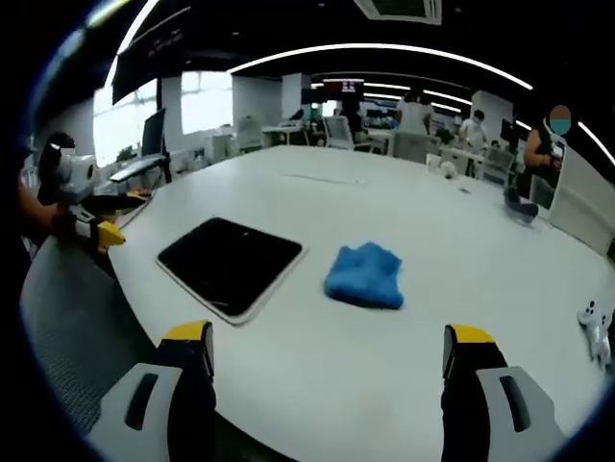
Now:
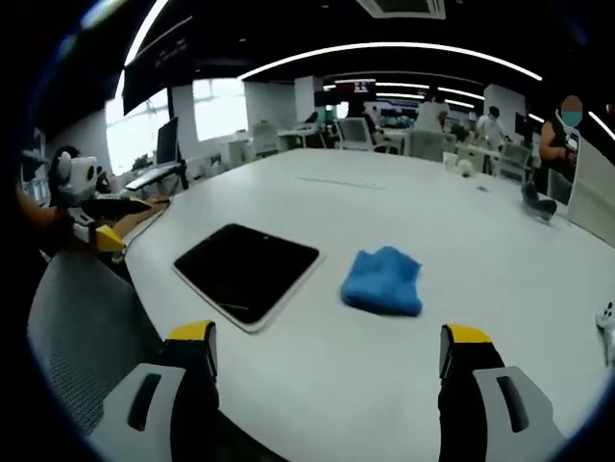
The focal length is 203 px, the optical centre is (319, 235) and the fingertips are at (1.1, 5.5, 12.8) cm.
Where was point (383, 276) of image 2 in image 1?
[365, 271]
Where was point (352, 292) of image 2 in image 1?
[335, 285]
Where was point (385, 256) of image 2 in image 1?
[368, 252]
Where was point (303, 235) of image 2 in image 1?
[286, 230]
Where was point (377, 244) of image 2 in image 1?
[360, 240]
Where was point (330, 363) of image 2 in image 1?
[315, 355]
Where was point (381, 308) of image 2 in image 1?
[364, 301]
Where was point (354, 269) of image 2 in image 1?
[336, 263]
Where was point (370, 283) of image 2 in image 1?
[353, 277]
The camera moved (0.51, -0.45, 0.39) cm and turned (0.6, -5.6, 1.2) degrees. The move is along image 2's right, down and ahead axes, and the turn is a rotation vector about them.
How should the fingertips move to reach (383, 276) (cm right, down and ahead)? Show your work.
In image 1: (365, 271)
Lens distortion: small
Without the rotation = (365, 271) rotated by (-0.6, 5.6, -1.2) degrees = (387, 273)
Shift in x = 387 - 383 = 4 px, too small to triangulate
Estimated depth: about 22.9 cm
Right of the camera: about 7.5 cm
Down from the camera: about 4.8 cm
Offset = (right, down, depth) - fingertips = (7.5, 4.8, 22.9) - (1.1, 5.5, 12.8) = (6.4, -0.7, 10.1) cm
Would the fingertips close on that exact spot? no
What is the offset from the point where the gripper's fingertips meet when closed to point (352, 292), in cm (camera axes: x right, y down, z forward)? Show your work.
In image 1: (335, 285)
Lens distortion: small
Without the rotation = (335, 285) rotated by (-0.6, 5.6, -1.2) degrees = (356, 287)
Shift in y = 287 - 292 = -5 px, too small to triangulate
Estimated depth: about 21.6 cm
Right of the camera: about 3.6 cm
Down from the camera: about 6.2 cm
Offset = (right, down, depth) - fingertips = (3.6, 6.2, 21.6) - (1.1, 5.5, 12.8) = (2.5, 0.7, 8.8) cm
Would the fingertips close on that exact spot? no
